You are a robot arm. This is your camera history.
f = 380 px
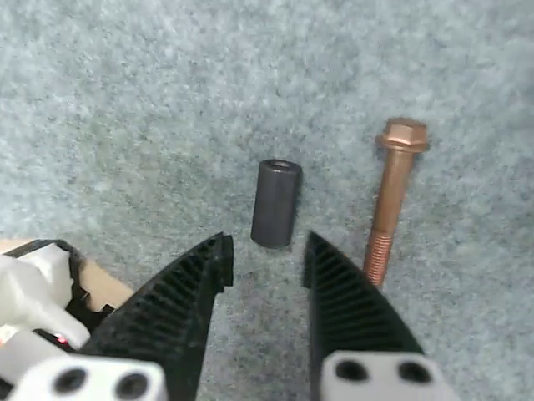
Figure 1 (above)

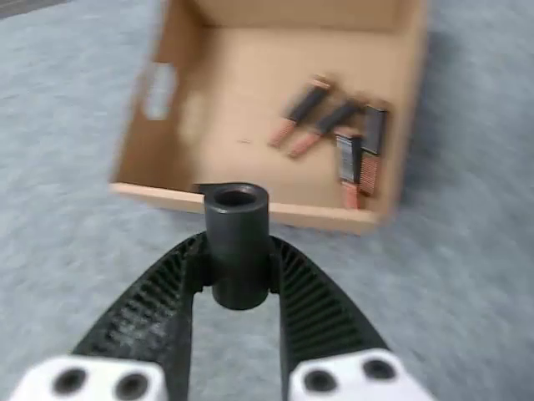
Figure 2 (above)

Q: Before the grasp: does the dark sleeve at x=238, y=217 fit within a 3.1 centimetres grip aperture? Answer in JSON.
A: {"result": true}
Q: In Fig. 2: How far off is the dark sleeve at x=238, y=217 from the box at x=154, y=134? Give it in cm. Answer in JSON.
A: {"result_cm": 24.0}
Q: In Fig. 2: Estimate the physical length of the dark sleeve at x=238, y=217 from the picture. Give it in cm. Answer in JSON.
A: {"result_cm": 4.3}
